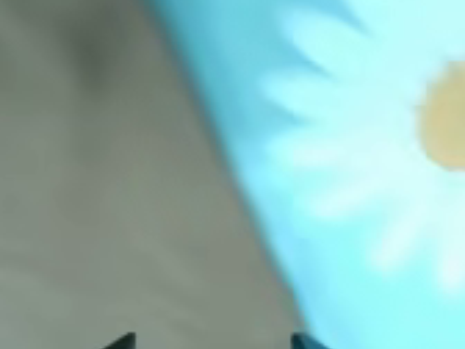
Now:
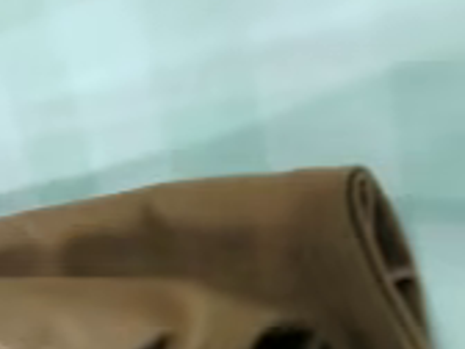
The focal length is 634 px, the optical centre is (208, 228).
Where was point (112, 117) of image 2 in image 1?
out of view
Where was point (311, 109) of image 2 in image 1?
out of view
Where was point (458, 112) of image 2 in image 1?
out of view
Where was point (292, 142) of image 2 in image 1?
out of view
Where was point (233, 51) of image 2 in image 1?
out of view
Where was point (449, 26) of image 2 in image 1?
out of view
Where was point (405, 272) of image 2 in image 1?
out of view
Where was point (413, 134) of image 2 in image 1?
out of view
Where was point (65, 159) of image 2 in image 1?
out of view
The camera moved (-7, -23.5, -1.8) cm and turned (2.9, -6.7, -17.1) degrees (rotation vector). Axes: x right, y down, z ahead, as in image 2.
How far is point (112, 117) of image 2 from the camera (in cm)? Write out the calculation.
Match in image 1: out of view, so can't triangulate
Estimated depth ≈ 24.1 cm
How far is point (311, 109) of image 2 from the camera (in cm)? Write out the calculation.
Match in image 1: out of view, so can't triangulate
Estimated depth ≈ 18.8 cm
